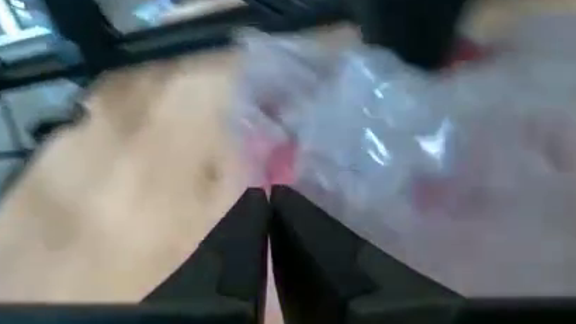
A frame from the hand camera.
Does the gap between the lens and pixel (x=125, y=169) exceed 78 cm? no
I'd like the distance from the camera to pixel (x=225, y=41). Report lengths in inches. 19.2 in
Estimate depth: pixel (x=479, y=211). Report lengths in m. 0.240 m
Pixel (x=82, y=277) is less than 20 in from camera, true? yes
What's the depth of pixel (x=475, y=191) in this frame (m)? 0.248 m
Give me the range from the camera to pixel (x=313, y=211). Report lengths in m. 0.092 m
